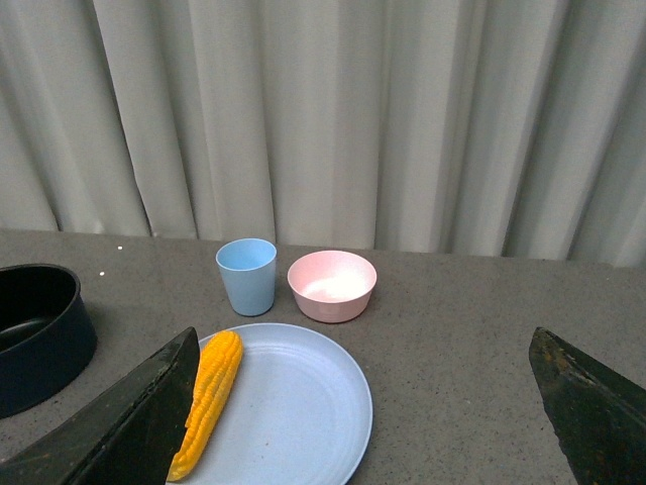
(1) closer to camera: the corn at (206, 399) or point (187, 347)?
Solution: Point (187, 347)
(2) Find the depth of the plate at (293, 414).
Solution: 400 mm
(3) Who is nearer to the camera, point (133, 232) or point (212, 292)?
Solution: Point (212, 292)
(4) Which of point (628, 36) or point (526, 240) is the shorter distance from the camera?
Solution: Point (628, 36)
